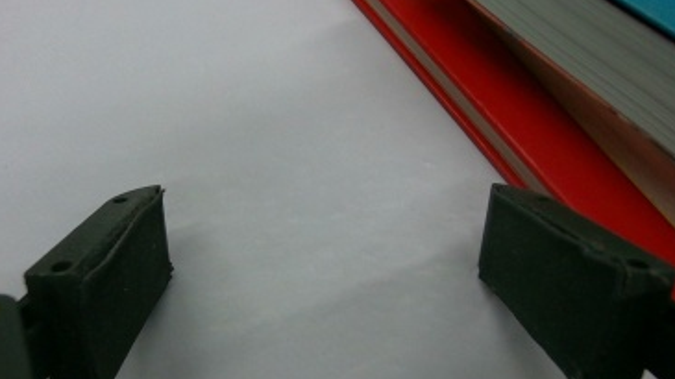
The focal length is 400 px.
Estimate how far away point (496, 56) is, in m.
0.12
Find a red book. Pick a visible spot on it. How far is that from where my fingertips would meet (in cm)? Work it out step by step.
Where the fingertips would meet: at (328, 204), depth: about 11.4 cm
Red book: at (546, 156), depth: about 10.4 cm
Forward = object depth - fingertip depth = 10.4 - 11.4 = -1.0 cm
Right of the fingertips: about 5.6 cm
Down from the fingertips: about -1.3 cm
Total distance = sqrt(forward^2 + right^2 + down^2) = sqrt((-1.0)^2 + 5.6^2 + (-1.3)^2) = 5.8 cm
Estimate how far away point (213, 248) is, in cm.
10.5
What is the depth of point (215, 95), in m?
0.13
